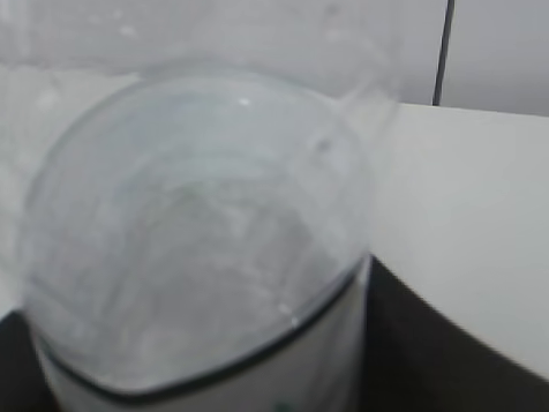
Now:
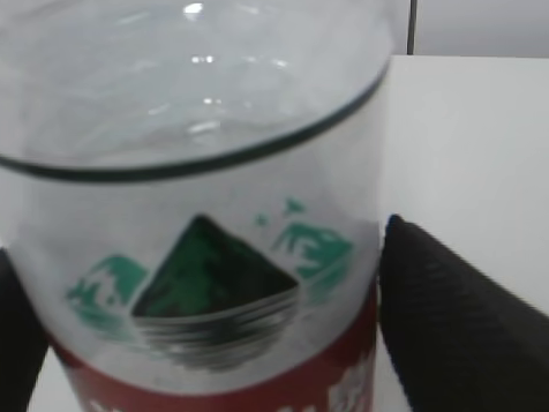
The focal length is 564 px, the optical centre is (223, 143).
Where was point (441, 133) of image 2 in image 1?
[465, 198]
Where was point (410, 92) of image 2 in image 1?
[434, 150]
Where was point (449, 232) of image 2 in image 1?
[471, 313]
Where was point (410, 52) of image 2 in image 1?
[435, 101]
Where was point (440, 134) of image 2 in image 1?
[464, 199]
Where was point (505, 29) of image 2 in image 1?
[534, 86]
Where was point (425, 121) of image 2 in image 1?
[449, 184]
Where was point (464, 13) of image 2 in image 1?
[493, 68]
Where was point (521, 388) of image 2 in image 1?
on the gripper
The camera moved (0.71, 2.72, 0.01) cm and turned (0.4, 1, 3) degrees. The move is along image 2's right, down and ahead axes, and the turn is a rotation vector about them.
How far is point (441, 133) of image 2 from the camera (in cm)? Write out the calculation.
In image 1: (465, 198)
Lens distortion: small
Corrected for the turn = (465, 198) rotated by (-0.4, -1, -3) degrees = (456, 189)
Disparity in y = 189 - 133 = 56 px
Pixels from centre = 189 - 143 = 46 px
Depth = (focal length · move down - pixels from centre · move ahead) / disparity = (564 · 2.72 - 46 · 0.01) / 56 = (1534.08 - 0.46) / 56 = 1533.62 / 56 = 27.4 cm
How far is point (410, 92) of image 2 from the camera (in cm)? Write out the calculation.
In image 1: (434, 150)
Lens distortion: small
Corrected for the turn = (434, 150) rotated by (-0.4, -1, -3) degrees = (423, 143)
Disparity in y = 143 - 92 = 51 px
Pixels from centre = 143 - 143 = 0 px
Depth = (focal length · move down - pixels from centre · move ahead) / disparity = (564 · 2.72 - 0 · 0.01) / 51 = (1534.08 - 0) / 51 = 1534.08 / 51 = 30.1 cm
